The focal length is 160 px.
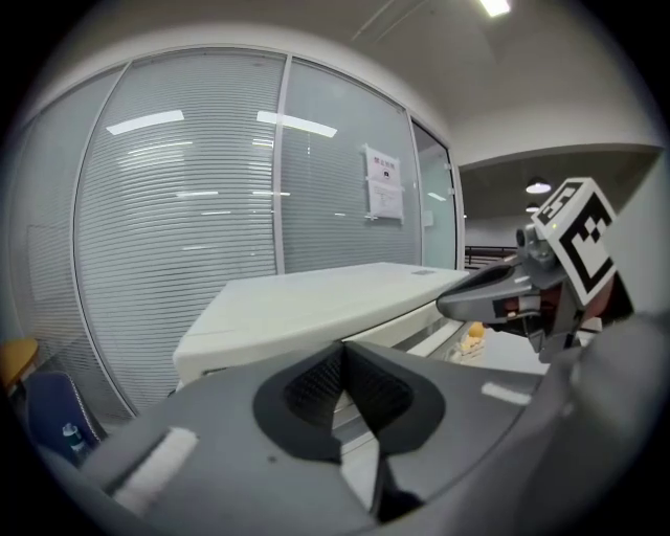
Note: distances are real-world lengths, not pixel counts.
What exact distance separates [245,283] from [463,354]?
525 millimetres

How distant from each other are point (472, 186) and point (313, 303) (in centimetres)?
554.0

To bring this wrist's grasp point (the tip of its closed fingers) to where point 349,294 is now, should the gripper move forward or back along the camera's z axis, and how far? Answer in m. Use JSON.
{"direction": "forward", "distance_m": 0.060}

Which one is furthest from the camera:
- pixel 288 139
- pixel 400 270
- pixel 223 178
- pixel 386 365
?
pixel 288 139

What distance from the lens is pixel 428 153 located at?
4.322ft

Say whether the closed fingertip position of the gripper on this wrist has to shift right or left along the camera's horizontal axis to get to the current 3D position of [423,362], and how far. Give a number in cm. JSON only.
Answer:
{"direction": "right", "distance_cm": 3.8}

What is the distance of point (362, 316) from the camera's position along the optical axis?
132 mm

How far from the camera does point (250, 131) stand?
0.525 metres

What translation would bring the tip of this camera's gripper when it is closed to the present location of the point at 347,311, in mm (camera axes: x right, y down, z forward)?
(2, -13, 25)

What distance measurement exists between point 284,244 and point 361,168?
0.633 meters

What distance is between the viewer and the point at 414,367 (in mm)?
66

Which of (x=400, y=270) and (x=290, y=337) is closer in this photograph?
(x=290, y=337)

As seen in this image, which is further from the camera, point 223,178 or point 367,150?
point 367,150

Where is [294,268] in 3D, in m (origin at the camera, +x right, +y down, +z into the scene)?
(-0.189, 0.010, 0.707)

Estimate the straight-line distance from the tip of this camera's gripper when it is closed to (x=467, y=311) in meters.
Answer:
0.119

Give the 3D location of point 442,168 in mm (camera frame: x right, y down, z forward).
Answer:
(1261, -1170, 1476)

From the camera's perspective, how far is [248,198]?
57.1cm

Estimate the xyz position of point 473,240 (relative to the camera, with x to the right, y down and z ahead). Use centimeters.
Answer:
(498.4, -94.7, 458.6)

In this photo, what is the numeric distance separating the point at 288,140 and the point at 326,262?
2.067 ft

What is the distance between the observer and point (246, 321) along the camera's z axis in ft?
0.399

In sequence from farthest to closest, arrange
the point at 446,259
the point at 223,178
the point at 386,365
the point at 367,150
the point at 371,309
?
1. the point at 446,259
2. the point at 367,150
3. the point at 223,178
4. the point at 371,309
5. the point at 386,365

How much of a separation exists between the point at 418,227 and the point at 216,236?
4.195 feet

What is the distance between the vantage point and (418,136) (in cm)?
118.4

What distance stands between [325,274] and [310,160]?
673 millimetres

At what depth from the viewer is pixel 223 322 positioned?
11.8cm

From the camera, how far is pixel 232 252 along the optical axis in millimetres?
564
